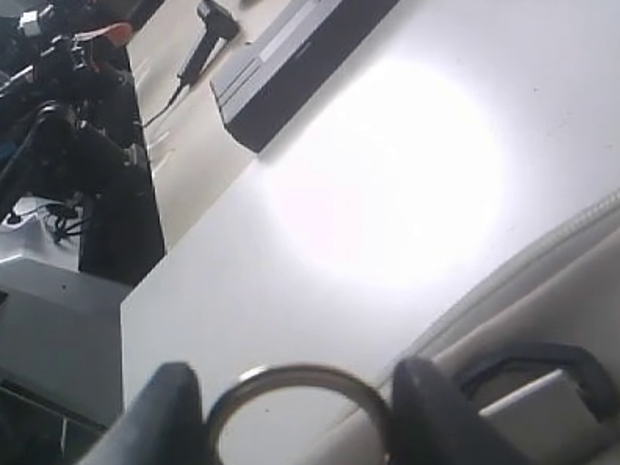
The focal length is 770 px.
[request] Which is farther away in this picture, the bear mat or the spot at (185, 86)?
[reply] Not visible.
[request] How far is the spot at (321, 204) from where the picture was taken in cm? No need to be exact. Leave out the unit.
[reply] 75
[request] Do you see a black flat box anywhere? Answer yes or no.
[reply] Yes.
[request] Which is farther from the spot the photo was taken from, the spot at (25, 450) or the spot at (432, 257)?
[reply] spot at (25, 450)
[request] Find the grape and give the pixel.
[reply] No grape in this image.
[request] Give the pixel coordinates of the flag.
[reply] Not in frame.
